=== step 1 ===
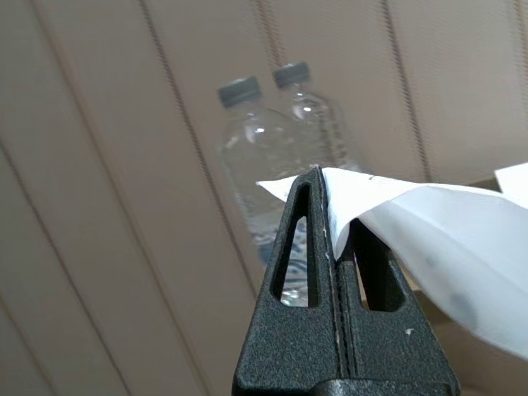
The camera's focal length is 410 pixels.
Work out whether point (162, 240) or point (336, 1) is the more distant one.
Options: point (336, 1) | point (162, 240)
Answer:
point (162, 240)
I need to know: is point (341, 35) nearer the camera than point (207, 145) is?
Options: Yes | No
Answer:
Yes
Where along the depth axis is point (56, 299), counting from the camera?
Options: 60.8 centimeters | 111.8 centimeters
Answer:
60.8 centimeters
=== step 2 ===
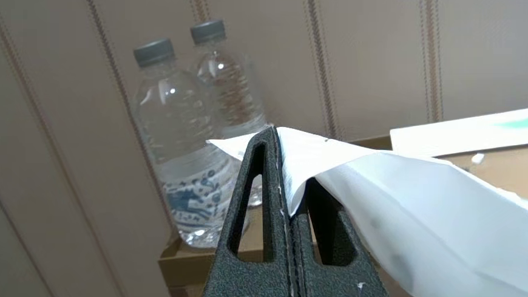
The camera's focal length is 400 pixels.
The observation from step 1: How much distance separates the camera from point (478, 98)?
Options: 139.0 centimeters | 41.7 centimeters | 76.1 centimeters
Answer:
41.7 centimeters
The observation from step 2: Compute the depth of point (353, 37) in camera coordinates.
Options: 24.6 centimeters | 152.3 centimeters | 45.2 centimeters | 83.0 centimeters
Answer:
45.2 centimeters
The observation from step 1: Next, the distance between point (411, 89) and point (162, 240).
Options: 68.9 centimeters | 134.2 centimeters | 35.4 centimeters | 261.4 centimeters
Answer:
35.4 centimeters
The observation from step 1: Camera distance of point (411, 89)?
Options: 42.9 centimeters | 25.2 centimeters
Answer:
42.9 centimeters
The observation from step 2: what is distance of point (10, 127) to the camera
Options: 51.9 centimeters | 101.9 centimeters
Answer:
51.9 centimeters
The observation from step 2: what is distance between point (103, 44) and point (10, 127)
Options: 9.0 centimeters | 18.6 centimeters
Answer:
18.6 centimeters
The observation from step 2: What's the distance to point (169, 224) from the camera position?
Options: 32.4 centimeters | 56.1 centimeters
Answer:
56.1 centimeters
